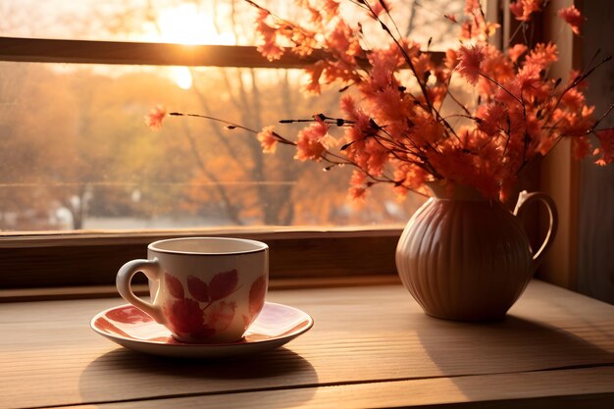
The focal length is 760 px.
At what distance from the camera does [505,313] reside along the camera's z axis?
920 millimetres

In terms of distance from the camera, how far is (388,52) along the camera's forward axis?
890mm

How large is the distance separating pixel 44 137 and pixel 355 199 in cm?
48

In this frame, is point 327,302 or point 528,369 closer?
point 528,369

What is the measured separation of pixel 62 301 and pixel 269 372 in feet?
1.37

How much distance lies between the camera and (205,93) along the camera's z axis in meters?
1.16

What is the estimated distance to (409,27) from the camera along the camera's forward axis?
1.22 m

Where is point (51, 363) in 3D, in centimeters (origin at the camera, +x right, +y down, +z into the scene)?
(-24, 15, 70)

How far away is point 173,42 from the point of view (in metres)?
1.13

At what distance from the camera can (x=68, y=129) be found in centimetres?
111

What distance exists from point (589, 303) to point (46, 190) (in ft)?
2.55

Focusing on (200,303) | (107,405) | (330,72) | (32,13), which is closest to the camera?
(107,405)

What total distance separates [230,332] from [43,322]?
27 cm

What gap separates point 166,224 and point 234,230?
11 cm

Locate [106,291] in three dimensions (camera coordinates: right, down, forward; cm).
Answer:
(-27, 12, 102)

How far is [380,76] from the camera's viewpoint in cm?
81

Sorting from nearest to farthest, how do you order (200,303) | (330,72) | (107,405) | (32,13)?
(107,405) < (200,303) < (330,72) < (32,13)

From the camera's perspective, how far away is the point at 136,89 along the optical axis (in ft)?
3.71

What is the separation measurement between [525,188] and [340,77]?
1.52ft

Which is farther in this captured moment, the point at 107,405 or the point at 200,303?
the point at 200,303

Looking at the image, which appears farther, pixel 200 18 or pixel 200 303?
pixel 200 18

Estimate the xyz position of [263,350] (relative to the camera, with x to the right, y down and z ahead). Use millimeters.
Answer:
(-41, 138, 712)

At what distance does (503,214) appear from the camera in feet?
2.92
